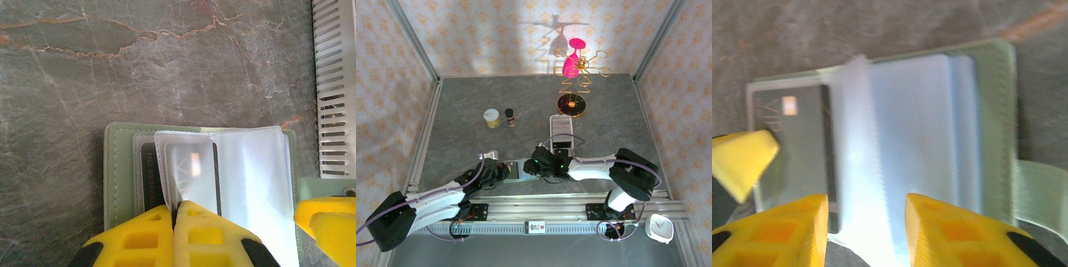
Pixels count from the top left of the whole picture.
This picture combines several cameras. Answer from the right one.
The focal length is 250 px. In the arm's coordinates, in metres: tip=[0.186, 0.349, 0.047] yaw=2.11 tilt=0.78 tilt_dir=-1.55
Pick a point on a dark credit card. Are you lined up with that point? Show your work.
Dark credit card: at (797, 146)
Spot straight below the gripper: (899, 188)
Error right in the picture ≈ -0.068 m
Error up in the picture ≈ 0.009 m
Picture right, in the arm's axes = (cos(yaw), sin(yaw)) = (cos(2.11), sin(2.11)) = (-0.513, 0.858)
Picture up, in the arm's axes = (-sin(yaw), cos(yaw)) = (-0.858, -0.513)
Move = error right × picture right + error up × picture up = -0.068 × (-0.513, 0.858) + 0.009 × (-0.858, -0.513) = (0.027, -0.063) m
Target = tip + move = (0.186, 0.349) + (0.027, -0.063) = (0.213, 0.286) m
Length of the move = √(0.027² + (-0.063)²) = 0.069 m
Lined up (within 0.02 m)? 0.069 ≥ 0.02, so no
